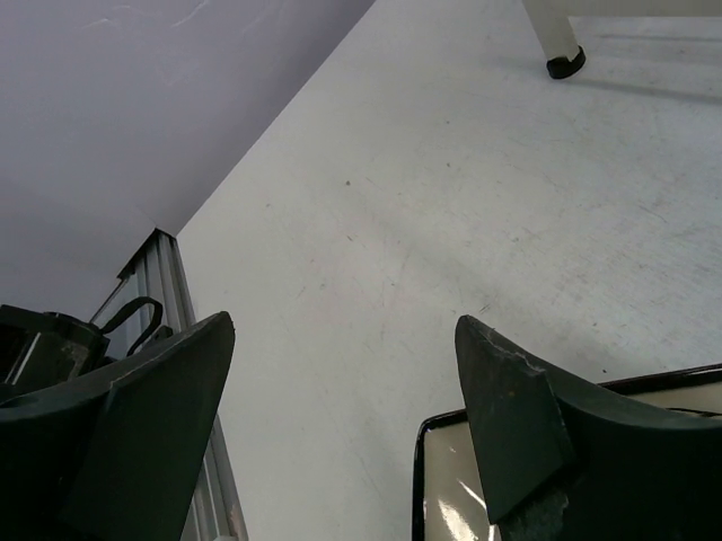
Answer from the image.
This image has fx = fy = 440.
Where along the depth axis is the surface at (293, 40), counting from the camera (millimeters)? About 602 millimeters
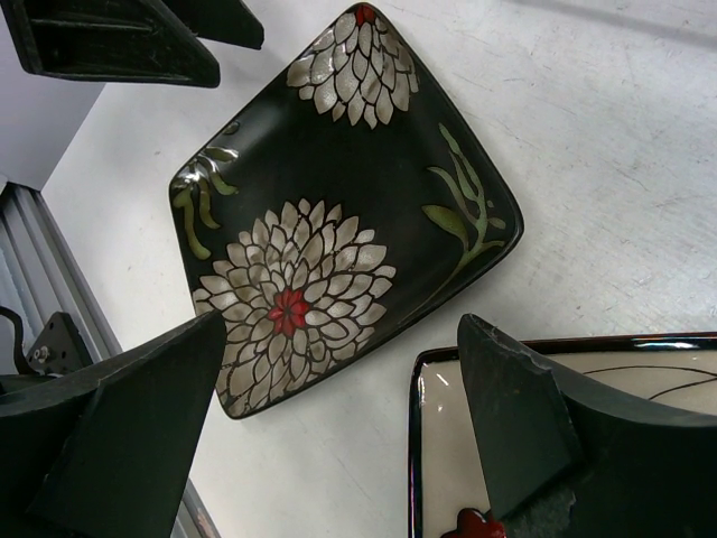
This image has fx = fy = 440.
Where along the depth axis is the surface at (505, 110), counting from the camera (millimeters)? About 232 millimeters
